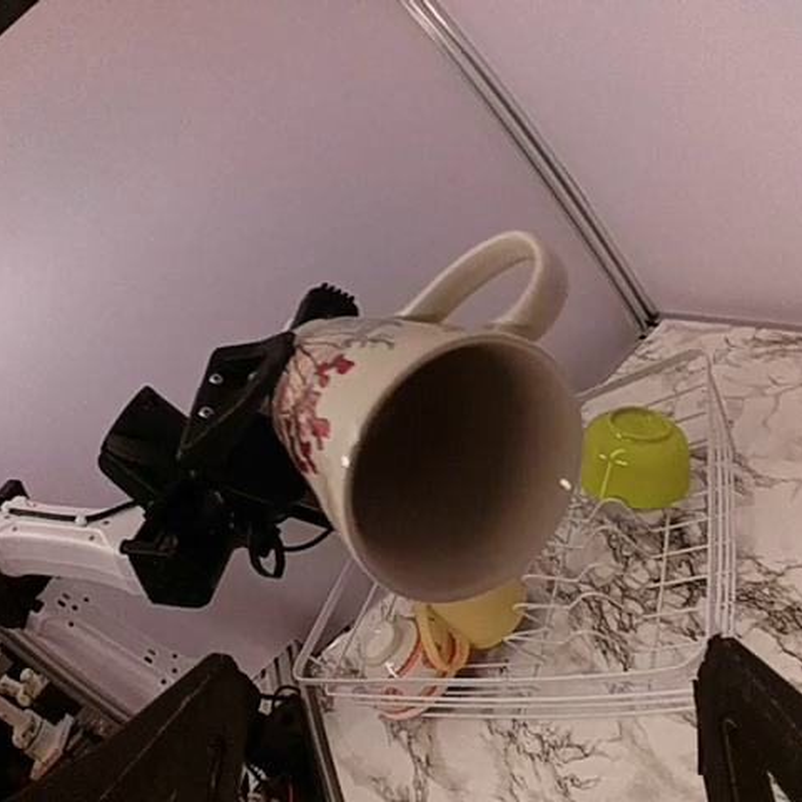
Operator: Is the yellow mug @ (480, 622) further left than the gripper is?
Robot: No
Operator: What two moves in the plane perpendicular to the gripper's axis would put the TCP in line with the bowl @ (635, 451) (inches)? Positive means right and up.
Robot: [+5.8, -6.2]
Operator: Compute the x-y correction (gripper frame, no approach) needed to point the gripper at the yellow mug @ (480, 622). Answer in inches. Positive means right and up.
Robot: [+0.7, -11.9]
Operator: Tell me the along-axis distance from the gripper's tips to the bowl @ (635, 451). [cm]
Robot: 33.6
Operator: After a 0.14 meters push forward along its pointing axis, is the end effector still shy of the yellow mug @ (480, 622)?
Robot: Yes
